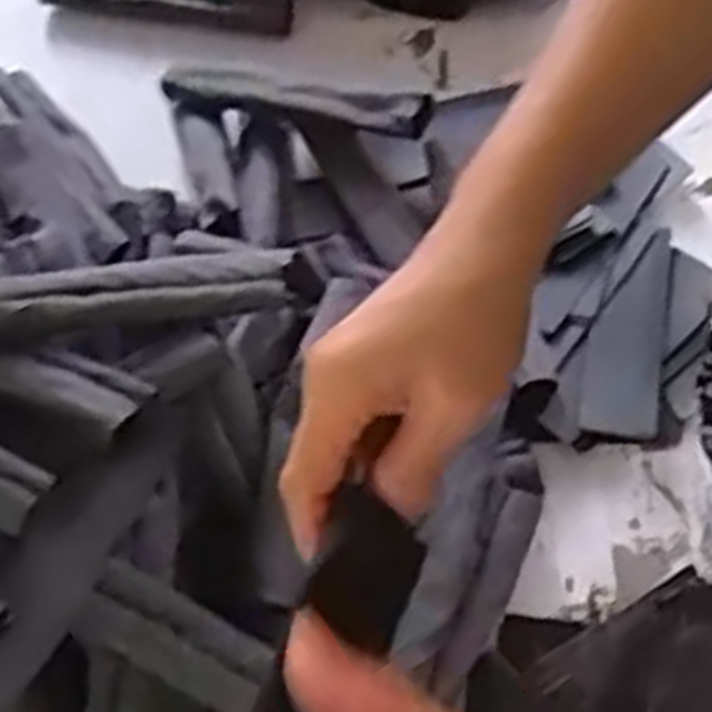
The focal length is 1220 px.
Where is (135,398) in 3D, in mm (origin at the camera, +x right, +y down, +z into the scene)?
(-99, 20, 578)

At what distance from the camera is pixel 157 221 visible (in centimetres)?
79.0

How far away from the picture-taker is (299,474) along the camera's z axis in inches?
16.99

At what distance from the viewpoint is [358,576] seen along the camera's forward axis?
42.9cm

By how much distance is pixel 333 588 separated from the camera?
16.65 inches

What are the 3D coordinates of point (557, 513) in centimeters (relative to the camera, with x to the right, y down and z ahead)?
(11.7, 9.1, 69.5)

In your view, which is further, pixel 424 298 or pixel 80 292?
pixel 80 292

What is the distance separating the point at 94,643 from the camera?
592mm

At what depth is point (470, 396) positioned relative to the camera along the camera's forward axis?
1.417 ft

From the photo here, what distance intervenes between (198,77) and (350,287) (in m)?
0.26

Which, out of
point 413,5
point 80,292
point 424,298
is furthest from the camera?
point 413,5

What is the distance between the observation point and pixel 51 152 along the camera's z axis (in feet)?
2.57

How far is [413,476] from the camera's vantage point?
0.44 meters

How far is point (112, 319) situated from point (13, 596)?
0.441 feet

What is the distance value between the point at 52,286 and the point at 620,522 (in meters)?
0.33

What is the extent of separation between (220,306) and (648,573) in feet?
0.92

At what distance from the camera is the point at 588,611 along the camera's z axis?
670 mm

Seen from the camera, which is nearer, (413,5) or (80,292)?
(80,292)

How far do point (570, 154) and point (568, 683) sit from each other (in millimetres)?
318

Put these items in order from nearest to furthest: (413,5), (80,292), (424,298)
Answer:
(424,298), (80,292), (413,5)

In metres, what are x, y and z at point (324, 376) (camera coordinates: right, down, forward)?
(-0.010, 0.007, 0.426)

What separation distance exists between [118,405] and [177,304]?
0.207 ft
